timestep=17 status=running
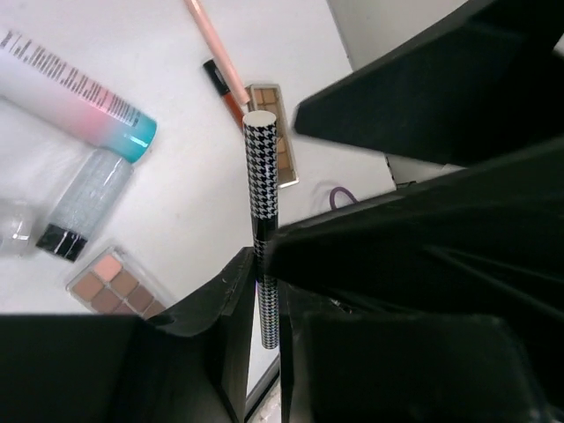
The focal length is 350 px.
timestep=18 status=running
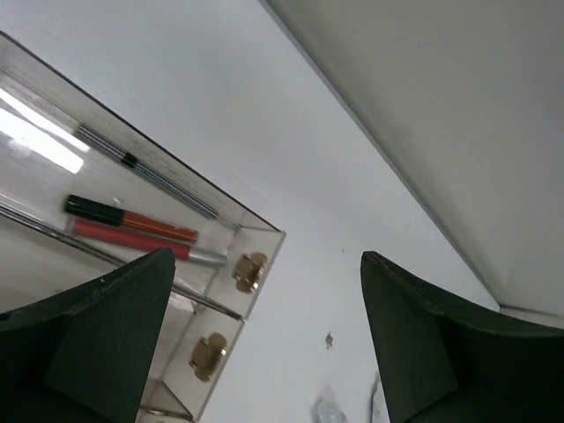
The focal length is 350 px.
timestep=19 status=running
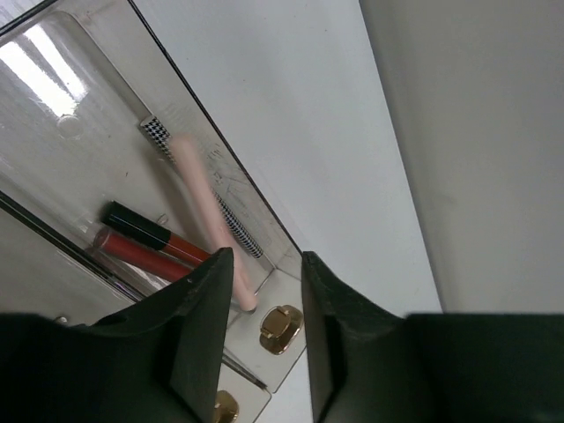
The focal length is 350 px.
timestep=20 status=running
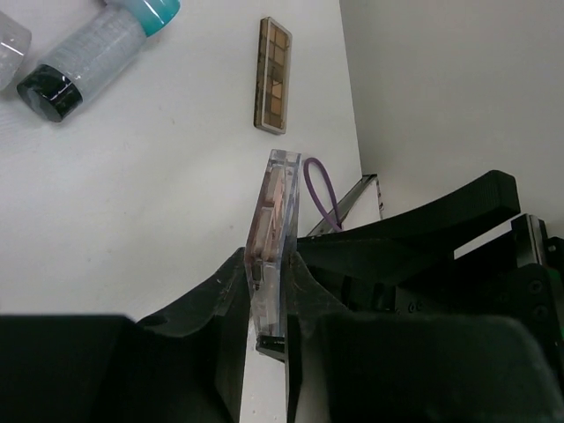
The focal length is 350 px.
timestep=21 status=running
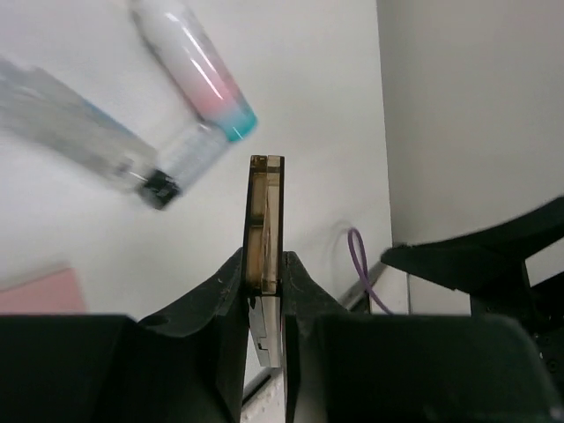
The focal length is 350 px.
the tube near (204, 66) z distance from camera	11.3 inches
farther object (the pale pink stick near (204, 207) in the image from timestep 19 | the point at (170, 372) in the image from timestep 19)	the pale pink stick near (204, 207) in the image from timestep 19
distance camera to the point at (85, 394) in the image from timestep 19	1.8 inches
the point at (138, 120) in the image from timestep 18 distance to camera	10.5 inches
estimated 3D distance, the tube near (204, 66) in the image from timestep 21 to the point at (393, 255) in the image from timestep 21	8.5 inches
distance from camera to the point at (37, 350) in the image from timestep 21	1.3 inches
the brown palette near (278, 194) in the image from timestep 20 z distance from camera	5.2 inches
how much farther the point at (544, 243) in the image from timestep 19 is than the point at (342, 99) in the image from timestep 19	3.8 inches
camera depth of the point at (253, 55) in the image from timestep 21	15.0 inches
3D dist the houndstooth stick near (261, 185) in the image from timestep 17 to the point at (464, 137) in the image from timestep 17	3.3 inches
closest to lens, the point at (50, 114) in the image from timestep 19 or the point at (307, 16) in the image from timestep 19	the point at (50, 114) in the image from timestep 19
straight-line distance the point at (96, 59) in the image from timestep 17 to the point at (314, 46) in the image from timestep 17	12.3 inches
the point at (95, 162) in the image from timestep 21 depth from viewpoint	9.3 inches
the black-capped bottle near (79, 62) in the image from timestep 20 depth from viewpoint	8.4 inches
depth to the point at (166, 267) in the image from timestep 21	12.6 inches
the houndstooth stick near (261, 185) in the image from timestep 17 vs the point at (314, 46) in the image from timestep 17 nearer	the houndstooth stick near (261, 185) in the image from timestep 17
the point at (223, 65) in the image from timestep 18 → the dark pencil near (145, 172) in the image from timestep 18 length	4.9 inches
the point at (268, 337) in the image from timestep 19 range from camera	9.9 inches
